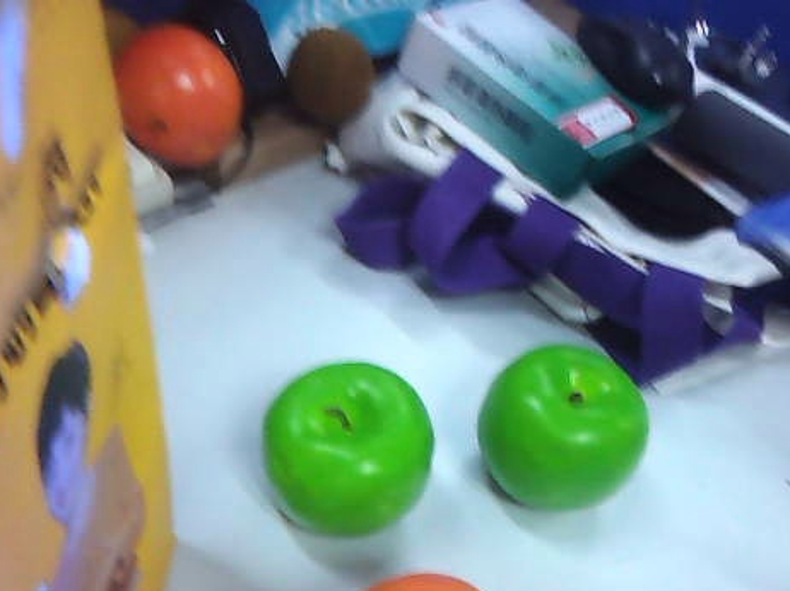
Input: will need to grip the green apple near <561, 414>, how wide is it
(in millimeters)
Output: Approximately 77 mm.
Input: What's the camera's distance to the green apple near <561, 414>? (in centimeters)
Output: Approximately 35.1 cm.
